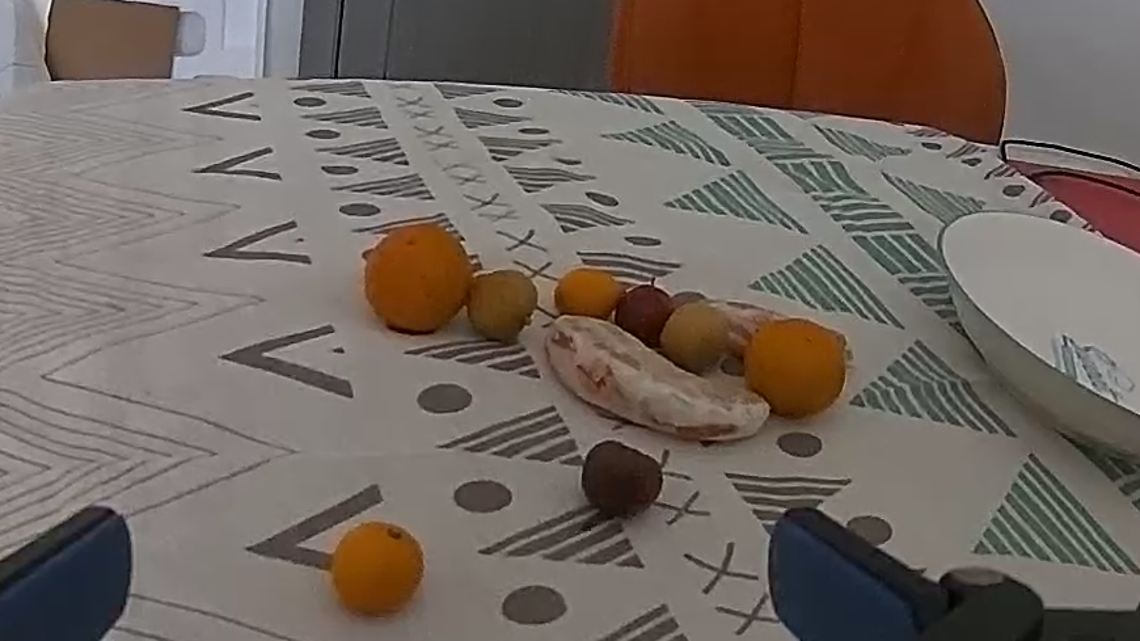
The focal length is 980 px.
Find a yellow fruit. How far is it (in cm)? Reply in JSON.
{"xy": [374, 565], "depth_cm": 24.7}
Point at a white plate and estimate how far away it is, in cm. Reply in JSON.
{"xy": [1080, 323], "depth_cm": 44.1}
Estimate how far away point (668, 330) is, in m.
0.37
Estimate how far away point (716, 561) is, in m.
0.28
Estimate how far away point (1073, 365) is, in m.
0.41
